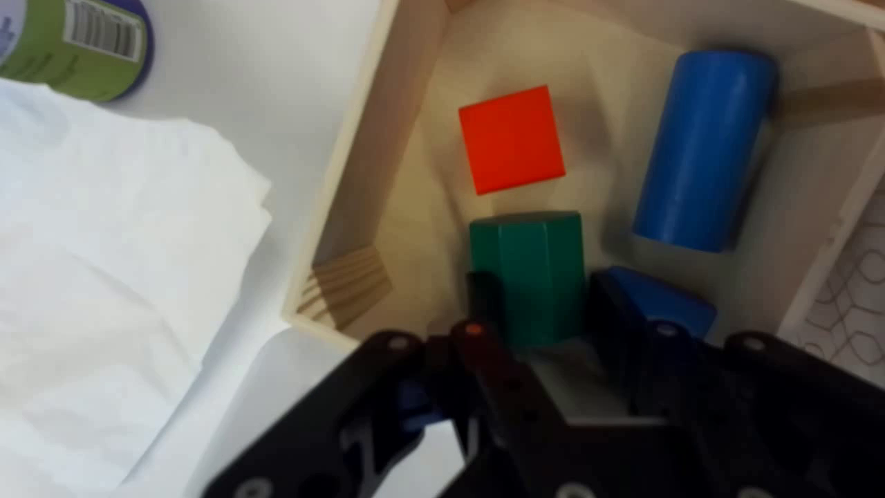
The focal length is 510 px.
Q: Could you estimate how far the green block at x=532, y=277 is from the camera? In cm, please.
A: roughly 16.3 centimeters
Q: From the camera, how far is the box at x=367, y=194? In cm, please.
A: roughly 18.5 centimeters
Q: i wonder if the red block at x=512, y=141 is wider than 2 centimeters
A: yes
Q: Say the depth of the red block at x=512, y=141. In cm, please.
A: roughly 17.2 centimeters
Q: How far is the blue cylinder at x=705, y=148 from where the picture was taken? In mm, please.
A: roughly 175 millimeters
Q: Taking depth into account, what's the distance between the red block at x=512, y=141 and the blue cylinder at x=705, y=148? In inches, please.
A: roughly 2.6 inches
